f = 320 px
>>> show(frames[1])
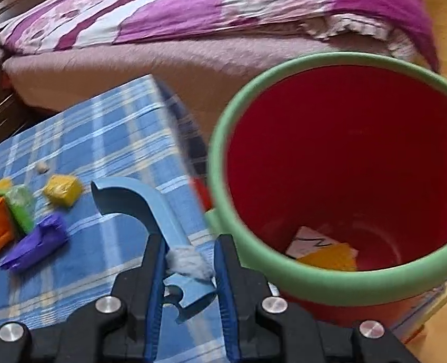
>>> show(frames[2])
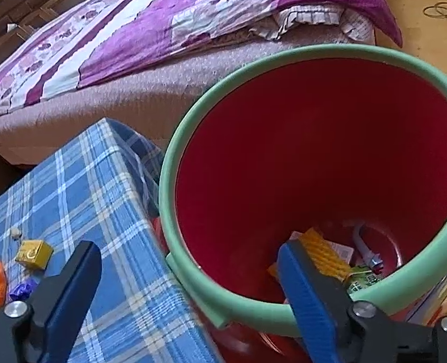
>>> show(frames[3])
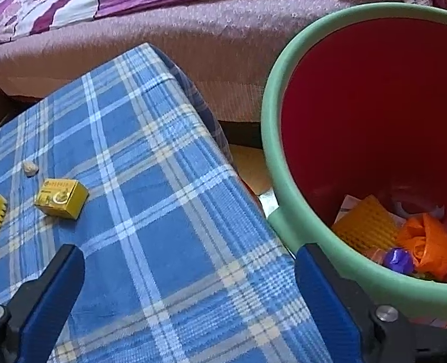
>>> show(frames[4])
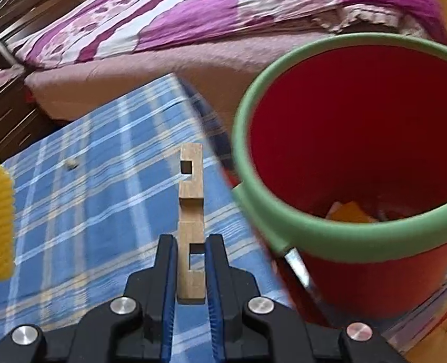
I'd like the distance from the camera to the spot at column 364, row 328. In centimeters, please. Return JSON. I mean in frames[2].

{"result_cm": 7.2}

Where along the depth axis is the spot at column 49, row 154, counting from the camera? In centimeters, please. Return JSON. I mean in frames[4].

{"result_cm": 44.2}

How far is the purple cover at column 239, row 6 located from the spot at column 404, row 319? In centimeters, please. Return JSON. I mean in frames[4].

{"result_cm": 76.1}

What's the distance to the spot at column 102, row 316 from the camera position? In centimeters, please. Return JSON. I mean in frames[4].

{"result_cm": 7.3}

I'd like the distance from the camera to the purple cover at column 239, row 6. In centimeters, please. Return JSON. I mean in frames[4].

{"result_cm": 74.0}

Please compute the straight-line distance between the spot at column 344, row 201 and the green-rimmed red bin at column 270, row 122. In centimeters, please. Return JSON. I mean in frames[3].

{"result_cm": 23.1}

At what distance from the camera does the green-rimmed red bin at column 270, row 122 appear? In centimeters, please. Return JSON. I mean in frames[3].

{"result_cm": 19.5}

